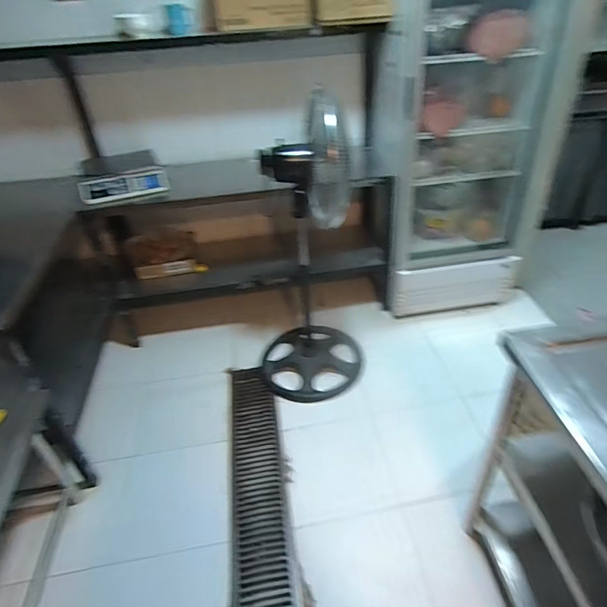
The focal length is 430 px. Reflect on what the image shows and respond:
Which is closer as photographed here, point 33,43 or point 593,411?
point 593,411

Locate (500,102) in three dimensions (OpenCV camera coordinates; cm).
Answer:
(97.8, -99.6, 207.7)

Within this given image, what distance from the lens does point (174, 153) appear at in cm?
216.7

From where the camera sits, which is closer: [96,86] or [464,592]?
[464,592]

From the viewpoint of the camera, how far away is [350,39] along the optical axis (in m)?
1.85

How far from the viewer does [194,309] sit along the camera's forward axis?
2.41 meters

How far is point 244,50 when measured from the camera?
6.229 ft

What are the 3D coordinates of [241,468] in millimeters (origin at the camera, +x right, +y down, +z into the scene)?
(-238, 640, 1672)

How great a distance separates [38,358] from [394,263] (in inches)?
59.57

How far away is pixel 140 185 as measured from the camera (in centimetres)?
184.9

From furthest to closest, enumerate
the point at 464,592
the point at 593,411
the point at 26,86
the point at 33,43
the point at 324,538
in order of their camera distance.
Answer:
the point at 26,86
the point at 33,43
the point at 324,538
the point at 464,592
the point at 593,411

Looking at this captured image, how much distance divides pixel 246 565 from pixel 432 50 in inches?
82.26

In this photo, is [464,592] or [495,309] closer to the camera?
[464,592]

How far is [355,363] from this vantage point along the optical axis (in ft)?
6.60

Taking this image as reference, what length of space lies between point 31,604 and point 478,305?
2200mm

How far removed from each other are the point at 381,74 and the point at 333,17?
32.3 centimetres

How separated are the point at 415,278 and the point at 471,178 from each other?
549 mm

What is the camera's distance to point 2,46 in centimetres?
182.1

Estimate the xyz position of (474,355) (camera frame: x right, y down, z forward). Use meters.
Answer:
(0.809, 0.244, 1.983)

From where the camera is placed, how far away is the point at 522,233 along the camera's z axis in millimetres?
2110

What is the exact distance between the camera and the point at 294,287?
215.6 cm

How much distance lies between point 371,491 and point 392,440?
0.29 meters

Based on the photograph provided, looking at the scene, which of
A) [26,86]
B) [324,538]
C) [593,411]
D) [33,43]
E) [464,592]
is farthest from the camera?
[26,86]
